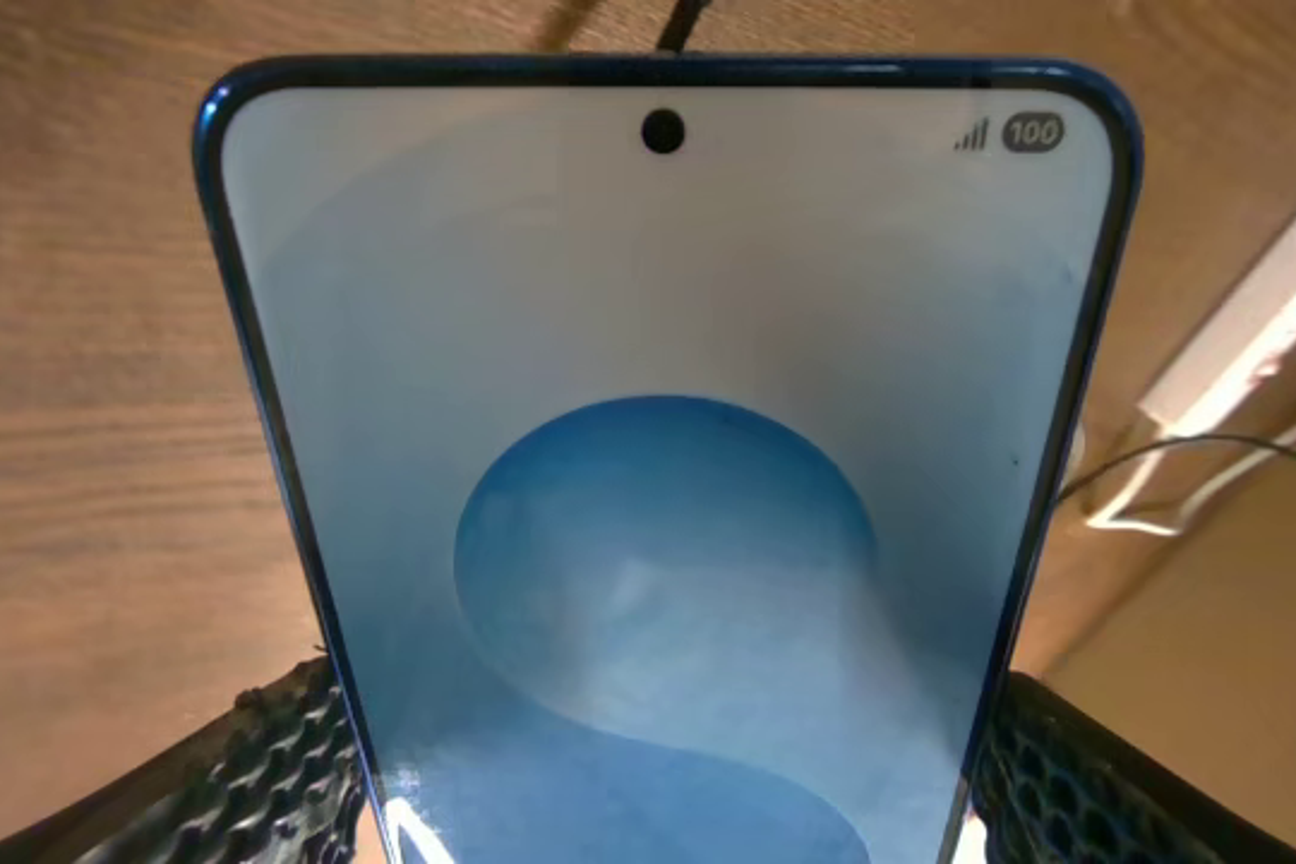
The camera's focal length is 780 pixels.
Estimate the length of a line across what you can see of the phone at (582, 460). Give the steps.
Physical span ≈ 7.3 cm
Endpoints: (277, 460), (1062, 460)
Span in the image = 1062 − 277 = 785 px
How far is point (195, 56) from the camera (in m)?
0.114
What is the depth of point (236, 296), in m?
0.066
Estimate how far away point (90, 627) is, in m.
0.171
